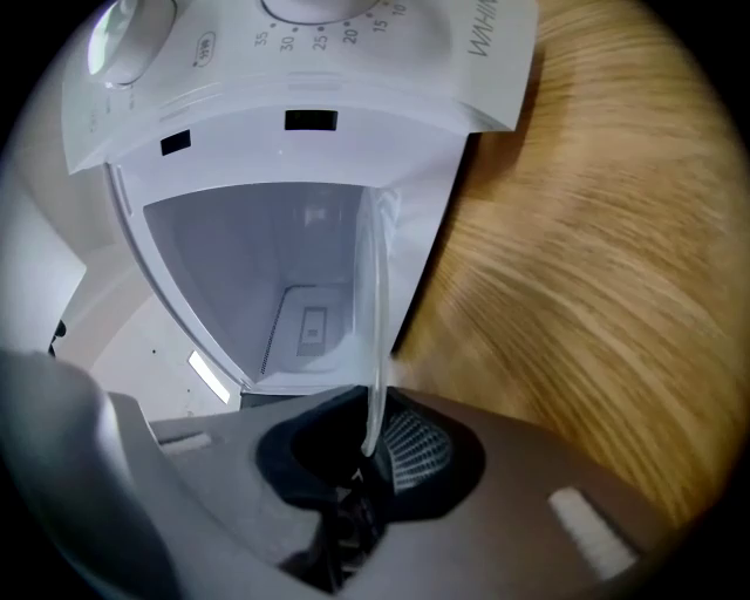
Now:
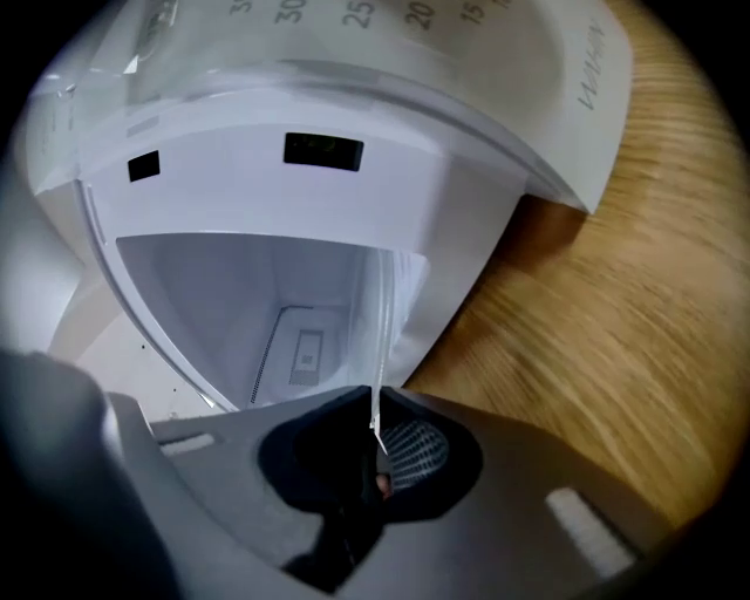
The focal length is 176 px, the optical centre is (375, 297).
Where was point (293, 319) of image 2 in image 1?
[297, 297]
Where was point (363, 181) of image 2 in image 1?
[341, 136]
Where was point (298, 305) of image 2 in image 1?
[301, 284]
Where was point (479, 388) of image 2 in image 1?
[462, 312]
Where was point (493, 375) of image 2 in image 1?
[472, 295]
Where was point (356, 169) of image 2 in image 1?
[334, 129]
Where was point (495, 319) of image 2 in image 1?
[466, 247]
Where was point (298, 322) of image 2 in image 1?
[302, 300]
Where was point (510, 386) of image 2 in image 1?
[486, 299]
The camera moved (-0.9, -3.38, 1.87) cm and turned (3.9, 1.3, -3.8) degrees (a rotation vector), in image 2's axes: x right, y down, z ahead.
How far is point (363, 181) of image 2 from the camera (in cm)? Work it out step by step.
Match in image 1: (341, 136)
Lens distortion: too large to triangulate
Depth by eye ≈ 4.9 cm
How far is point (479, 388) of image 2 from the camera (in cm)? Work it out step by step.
Match in image 1: (462, 312)
Lens distortion: too large to triangulate
Depth by eye ≈ 9.0 cm
